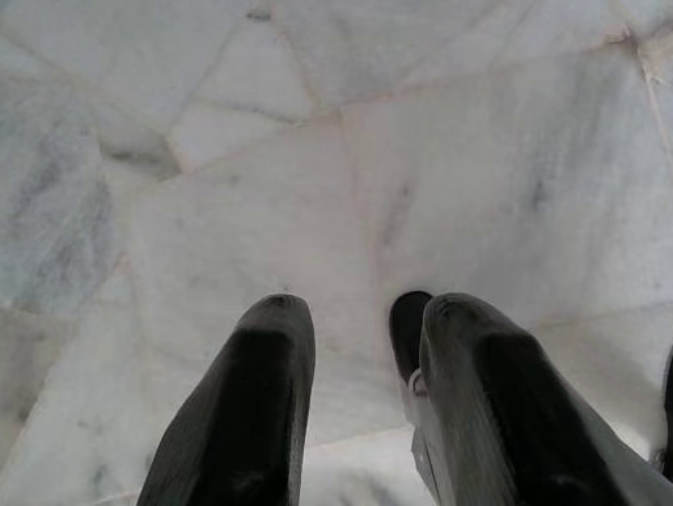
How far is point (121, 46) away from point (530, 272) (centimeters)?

That's roughly 64.3cm.

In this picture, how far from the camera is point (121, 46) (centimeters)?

It's roughly 76.0cm from the lens.

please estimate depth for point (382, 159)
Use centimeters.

69.4cm, roughly.

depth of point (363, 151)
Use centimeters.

The depth is 69.8cm.

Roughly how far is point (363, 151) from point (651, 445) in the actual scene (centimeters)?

I get 50.5cm.

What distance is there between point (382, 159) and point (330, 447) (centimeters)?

roughly 37.8cm

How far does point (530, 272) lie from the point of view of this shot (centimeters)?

The camera is 65.9cm from point (530, 272).

